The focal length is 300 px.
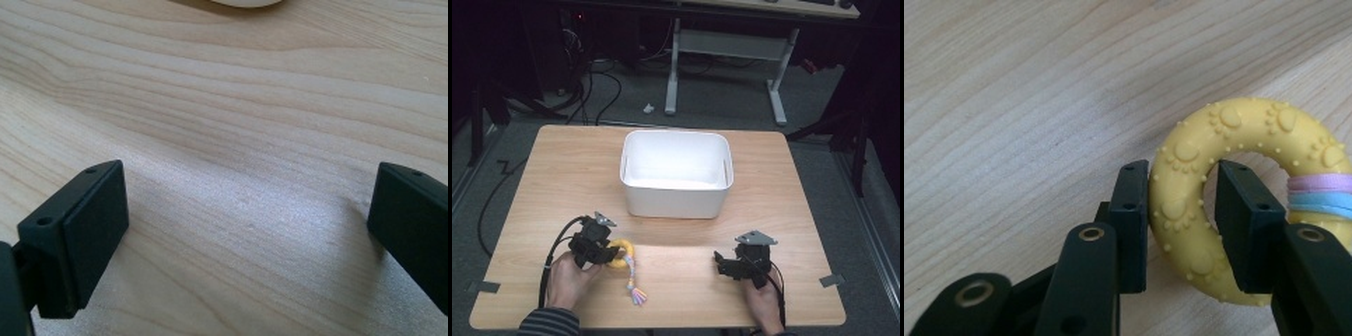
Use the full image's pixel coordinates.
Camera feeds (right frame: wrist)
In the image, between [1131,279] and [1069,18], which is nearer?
[1131,279]

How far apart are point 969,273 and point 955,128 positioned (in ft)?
0.211

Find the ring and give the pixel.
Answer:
(1176, 190)

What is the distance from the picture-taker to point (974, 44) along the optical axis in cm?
15.2

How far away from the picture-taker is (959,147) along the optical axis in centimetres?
14.1

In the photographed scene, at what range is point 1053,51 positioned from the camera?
149 mm

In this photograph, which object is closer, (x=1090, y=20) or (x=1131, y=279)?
(x=1131, y=279)

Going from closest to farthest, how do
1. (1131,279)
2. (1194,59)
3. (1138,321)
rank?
(1131,279), (1138,321), (1194,59)

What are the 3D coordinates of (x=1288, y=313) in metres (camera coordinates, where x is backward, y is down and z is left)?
(-0.064, 0.032, -0.035)

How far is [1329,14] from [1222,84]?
0.070 metres

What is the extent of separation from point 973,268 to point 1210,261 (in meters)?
0.101

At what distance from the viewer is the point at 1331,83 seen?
139 millimetres

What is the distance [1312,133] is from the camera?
3.08 inches

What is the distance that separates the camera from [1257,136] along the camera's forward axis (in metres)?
0.081

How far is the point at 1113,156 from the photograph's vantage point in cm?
13.7

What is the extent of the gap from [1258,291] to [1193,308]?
5.7cm

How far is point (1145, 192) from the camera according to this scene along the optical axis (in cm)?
8.3

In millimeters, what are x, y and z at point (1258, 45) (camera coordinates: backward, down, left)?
(-145, -61, -65)
